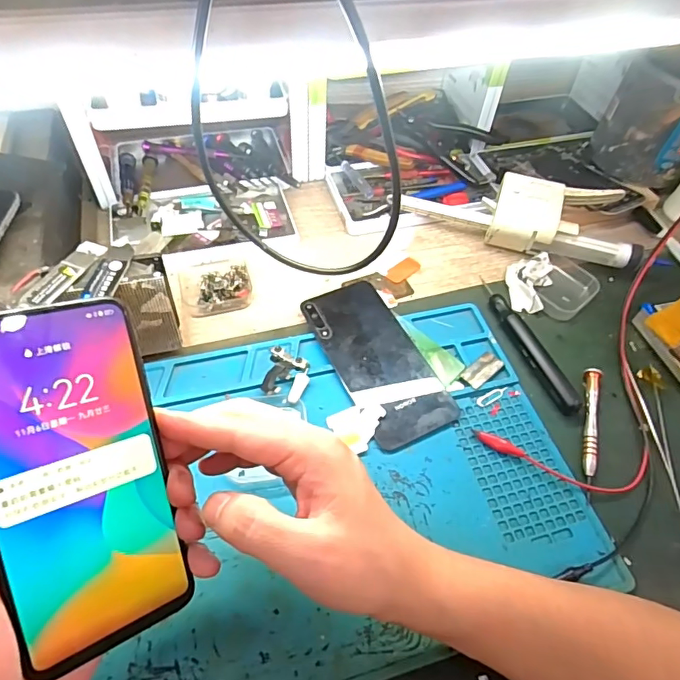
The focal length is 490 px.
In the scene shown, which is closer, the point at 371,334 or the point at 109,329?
the point at 109,329

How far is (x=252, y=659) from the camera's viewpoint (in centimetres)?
28.2

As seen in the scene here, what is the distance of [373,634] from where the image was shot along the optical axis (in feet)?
0.961

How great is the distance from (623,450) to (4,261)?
0.476 meters

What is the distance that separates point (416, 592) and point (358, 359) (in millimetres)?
206

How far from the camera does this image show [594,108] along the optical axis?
652 mm

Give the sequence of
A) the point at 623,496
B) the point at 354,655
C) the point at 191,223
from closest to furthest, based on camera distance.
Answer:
the point at 354,655, the point at 623,496, the point at 191,223

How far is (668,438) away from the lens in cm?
37.7

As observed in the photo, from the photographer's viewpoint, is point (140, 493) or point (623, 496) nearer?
point (140, 493)

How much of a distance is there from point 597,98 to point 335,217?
0.407 m

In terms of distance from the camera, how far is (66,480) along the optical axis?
218 millimetres

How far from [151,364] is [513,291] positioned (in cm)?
33.2

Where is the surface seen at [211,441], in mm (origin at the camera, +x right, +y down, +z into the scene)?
(-62, 49, 235)

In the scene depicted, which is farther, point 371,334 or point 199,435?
point 371,334

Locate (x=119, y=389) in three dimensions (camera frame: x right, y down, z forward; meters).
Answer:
(-0.105, 0.023, 0.233)

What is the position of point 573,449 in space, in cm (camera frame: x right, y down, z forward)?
(17.8, 8.3, 37.3)

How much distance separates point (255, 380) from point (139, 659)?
7.61 inches

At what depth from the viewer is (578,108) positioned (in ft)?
2.224

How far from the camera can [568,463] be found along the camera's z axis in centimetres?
36.5

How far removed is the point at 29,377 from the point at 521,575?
0.837 ft

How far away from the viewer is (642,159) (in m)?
0.533

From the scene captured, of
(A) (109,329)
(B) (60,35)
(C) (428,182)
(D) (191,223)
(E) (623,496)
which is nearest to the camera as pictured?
(A) (109,329)

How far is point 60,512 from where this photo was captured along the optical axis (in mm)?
217
